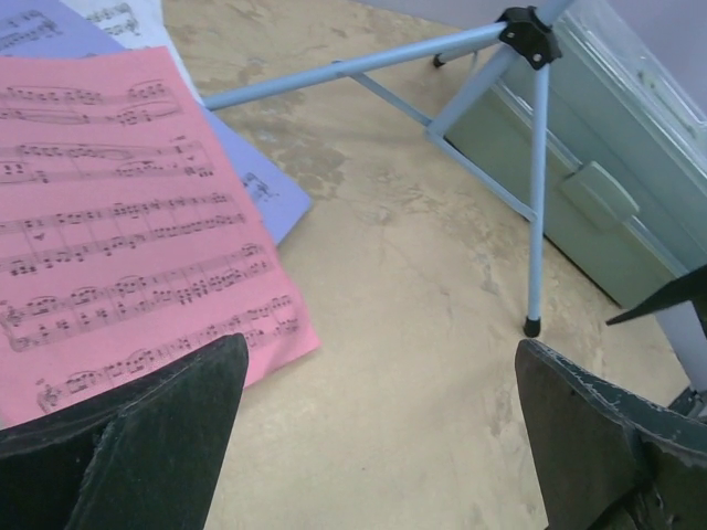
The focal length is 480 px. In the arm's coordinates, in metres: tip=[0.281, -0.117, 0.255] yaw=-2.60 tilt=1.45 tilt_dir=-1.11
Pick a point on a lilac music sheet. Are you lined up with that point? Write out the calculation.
Lilac music sheet: pixel (21, 28)
Where the gripper would land, going straight down: (196, 471)
Gap right in the image ≈ -0.208 m
Gap up in the image ≈ 0.297 m
Image right, in the arm's axes = (cos(yaw), sin(yaw)) = (cos(-2.60), sin(-2.60)) = (-0.857, -0.516)
Image up, in the arm's axes = (-sin(yaw), cos(yaw)) = (0.516, -0.857)
Move = gap right × image right + gap up × image up = -0.208 × (-0.857, -0.516) + 0.297 × (0.516, -0.857) = (0.332, -0.147) m
New position = tip + move = (0.281, -0.117) + (0.332, -0.147) = (0.613, -0.264) m
Length of the move = √(0.332² + (-0.147)²) = 0.363 m
Lined up (within 0.02 m)? 0.363 ≥ 0.02, so no
